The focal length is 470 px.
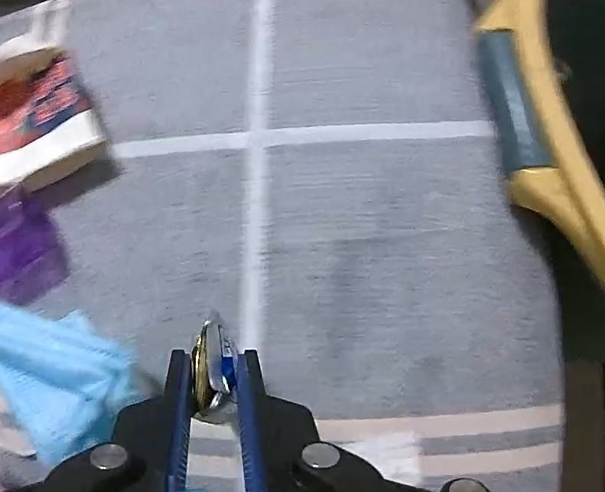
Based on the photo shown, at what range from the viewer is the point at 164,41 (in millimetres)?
212

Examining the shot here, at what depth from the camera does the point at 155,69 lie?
20.8 centimetres

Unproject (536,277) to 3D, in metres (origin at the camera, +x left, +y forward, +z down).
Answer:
(-0.096, 0.175, 0.012)

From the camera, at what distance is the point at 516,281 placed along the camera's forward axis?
0.175 m

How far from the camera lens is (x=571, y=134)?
6.08 inches

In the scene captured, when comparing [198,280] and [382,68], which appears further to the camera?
[382,68]

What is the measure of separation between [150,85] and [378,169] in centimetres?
11.2

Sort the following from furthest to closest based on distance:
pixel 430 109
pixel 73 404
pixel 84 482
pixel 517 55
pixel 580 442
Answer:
pixel 580 442 → pixel 430 109 → pixel 517 55 → pixel 73 404 → pixel 84 482

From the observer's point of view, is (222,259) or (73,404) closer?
(73,404)

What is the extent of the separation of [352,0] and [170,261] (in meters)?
0.155

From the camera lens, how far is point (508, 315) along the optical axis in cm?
17.2

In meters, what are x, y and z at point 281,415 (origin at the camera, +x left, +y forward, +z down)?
(0.003, 0.092, 0.035)

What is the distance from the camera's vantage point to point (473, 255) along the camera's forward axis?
0.178 meters

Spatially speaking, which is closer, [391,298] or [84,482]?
[84,482]

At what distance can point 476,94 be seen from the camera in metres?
0.195

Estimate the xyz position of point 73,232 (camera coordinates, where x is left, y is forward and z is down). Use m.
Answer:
(0.099, 0.189, -0.006)

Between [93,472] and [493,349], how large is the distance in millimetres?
149

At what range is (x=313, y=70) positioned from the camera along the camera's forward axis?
0.203 m

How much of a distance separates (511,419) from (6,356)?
0.638 ft

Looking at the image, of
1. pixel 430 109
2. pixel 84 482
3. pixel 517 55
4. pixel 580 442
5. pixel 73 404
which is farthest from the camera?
pixel 580 442

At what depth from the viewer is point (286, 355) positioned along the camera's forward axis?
0.172 metres

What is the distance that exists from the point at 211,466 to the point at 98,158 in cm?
14.2

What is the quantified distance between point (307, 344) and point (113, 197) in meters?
0.104
